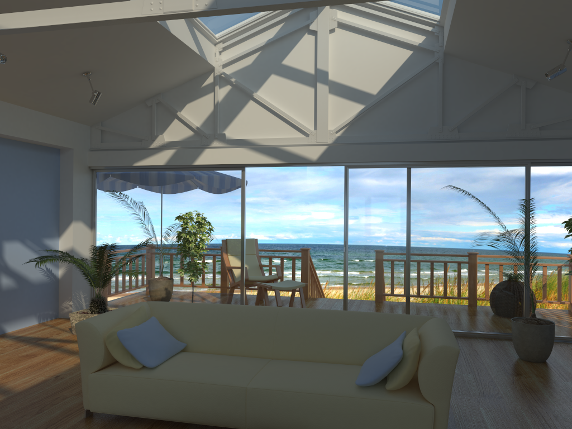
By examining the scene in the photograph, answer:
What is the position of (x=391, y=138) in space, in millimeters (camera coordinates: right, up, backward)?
(1238, 897, -5826)

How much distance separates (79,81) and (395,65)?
3.61 m

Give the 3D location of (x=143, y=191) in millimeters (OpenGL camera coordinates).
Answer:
(-1917, 304, -6653)

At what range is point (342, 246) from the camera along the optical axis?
12.6 meters

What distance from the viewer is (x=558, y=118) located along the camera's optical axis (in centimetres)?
541

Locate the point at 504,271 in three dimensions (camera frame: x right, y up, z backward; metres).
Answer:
(2.45, -0.64, -5.56)

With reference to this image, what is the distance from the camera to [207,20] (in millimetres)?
5796

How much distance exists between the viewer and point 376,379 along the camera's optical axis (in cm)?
285

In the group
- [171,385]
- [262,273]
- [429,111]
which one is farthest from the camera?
[262,273]

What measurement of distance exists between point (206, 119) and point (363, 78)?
2.06m

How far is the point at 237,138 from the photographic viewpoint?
633 cm

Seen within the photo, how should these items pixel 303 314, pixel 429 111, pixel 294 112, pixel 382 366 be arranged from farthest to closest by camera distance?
pixel 294 112
pixel 429 111
pixel 303 314
pixel 382 366

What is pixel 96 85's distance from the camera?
18.6 feet

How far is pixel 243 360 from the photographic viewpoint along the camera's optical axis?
11.3ft

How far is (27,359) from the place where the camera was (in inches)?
181

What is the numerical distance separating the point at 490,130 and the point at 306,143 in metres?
2.11

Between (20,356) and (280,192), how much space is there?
855 cm

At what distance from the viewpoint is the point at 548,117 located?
18.0 ft

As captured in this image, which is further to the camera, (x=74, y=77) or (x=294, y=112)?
(x=294, y=112)

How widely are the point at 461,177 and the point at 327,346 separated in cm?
308

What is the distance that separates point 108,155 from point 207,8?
494 cm

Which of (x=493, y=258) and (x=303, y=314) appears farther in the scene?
(x=493, y=258)
